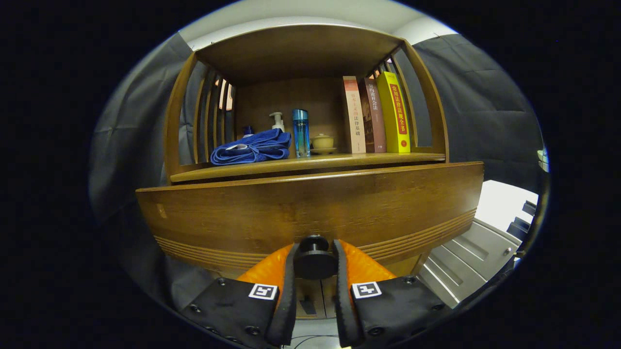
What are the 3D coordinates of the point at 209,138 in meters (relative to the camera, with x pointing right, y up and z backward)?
(-0.304, 0.140, -0.369)

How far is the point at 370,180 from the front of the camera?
0.155 metres

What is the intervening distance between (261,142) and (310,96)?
0.358m

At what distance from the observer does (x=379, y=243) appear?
0.165 metres

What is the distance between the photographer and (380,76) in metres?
0.345

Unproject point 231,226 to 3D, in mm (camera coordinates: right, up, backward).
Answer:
(-92, -57, -151)

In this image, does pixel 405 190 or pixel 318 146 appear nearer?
pixel 405 190

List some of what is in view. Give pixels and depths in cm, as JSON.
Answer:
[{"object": "folded blue towel", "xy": [253, 149], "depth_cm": 32.1}, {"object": "small cup", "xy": [322, 142], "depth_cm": 49.8}, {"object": "wooden cabinet", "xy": [310, 214], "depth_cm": 15.6}]

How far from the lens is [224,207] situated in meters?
0.148

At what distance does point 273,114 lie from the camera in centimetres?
51.4

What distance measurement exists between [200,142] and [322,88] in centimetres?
50.2

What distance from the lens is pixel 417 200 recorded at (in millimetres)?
162

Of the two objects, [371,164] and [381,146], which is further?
[381,146]

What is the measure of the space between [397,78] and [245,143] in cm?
47.6

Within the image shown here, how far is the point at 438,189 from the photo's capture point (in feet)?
0.531

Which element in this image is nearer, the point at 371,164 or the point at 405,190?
the point at 405,190

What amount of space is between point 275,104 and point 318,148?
275 millimetres

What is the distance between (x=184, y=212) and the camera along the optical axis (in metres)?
0.147
